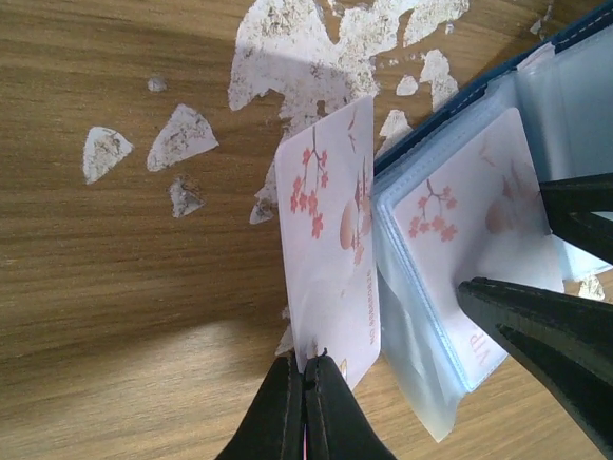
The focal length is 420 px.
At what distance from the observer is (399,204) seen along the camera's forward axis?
0.114 m

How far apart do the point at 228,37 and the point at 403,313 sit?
0.302ft

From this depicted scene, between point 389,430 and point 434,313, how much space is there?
0.190ft

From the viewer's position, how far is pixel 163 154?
9.5 cm

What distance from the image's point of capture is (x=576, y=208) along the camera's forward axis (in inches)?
5.47

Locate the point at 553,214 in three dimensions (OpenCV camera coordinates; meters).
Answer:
(0.088, -0.005, 0.147)

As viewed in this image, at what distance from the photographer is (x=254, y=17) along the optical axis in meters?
0.097

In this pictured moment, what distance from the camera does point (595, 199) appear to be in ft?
0.432

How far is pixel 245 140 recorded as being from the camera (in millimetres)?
103

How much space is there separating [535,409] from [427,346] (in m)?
0.119

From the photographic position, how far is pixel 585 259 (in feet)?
0.536

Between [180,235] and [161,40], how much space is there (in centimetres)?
4.4

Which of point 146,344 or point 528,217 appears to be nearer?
point 146,344

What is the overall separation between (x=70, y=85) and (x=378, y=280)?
9.4 cm

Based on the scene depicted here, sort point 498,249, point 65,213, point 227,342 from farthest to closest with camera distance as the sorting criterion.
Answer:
point 498,249 → point 227,342 → point 65,213

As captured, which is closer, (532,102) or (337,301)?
(337,301)

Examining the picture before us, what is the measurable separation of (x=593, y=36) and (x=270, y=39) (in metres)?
0.105

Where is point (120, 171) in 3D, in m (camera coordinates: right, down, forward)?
(-0.041, -0.013, 0.092)

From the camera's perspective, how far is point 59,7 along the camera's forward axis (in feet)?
0.260

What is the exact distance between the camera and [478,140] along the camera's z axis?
0.406 ft

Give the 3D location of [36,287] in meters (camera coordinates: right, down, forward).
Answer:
(-0.059, 0.013, 0.089)

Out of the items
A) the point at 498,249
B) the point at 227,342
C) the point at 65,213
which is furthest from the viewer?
the point at 498,249

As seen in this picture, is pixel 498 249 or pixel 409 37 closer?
pixel 409 37
